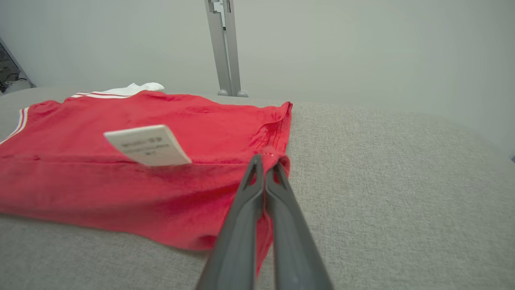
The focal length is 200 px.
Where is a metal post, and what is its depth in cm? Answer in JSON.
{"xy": [223, 44], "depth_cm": 60.3}
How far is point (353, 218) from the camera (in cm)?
17.8
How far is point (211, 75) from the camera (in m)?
0.682
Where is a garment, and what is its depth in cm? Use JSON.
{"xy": [121, 181], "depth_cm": 17.7}
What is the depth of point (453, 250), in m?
0.156
